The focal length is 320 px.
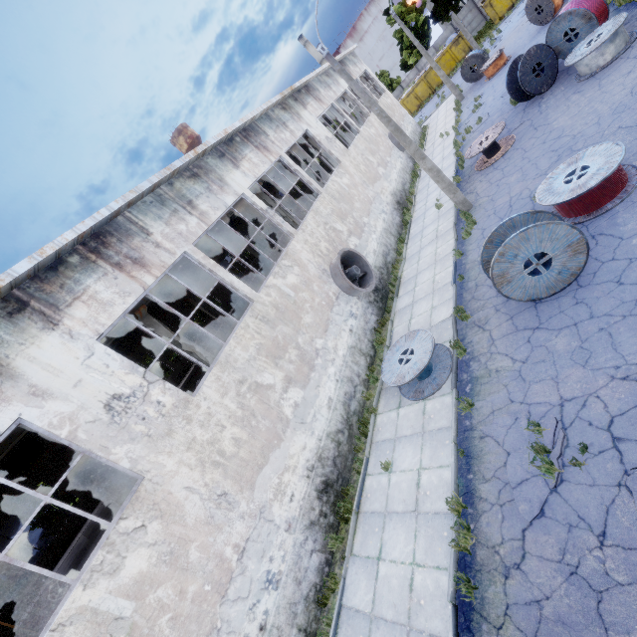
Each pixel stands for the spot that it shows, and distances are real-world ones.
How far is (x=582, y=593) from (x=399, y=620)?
3.44m

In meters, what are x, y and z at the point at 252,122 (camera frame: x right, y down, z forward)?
(-3.11, -9.18, 14.95)

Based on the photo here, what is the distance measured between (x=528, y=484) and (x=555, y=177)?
8623 mm

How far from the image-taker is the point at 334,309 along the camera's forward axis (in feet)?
42.2

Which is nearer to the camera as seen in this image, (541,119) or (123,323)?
(123,323)

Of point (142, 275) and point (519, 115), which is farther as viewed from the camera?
point (519, 115)

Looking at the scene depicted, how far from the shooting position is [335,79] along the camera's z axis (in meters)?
23.9

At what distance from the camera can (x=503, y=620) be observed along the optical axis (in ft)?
16.7

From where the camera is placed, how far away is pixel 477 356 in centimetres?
882

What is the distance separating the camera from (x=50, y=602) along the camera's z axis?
12.1m

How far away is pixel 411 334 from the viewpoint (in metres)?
10.4

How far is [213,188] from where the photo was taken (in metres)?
11.7

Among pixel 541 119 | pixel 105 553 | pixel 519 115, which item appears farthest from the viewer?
pixel 519 115

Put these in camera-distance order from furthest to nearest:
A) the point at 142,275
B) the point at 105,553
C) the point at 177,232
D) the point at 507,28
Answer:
1. the point at 507,28
2. the point at 177,232
3. the point at 142,275
4. the point at 105,553

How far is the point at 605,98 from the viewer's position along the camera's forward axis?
11367 mm

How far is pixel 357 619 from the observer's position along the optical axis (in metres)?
6.99

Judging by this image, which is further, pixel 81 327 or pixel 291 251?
pixel 291 251

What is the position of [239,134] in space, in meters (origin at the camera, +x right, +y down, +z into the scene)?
(-3.47, -8.06, 13.98)

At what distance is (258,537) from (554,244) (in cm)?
983

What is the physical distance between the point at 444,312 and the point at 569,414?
18.0ft

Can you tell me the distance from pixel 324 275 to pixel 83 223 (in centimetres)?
823

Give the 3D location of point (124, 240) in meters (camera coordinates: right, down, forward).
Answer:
(-5.38, -2.17, 8.85)

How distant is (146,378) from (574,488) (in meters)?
8.92
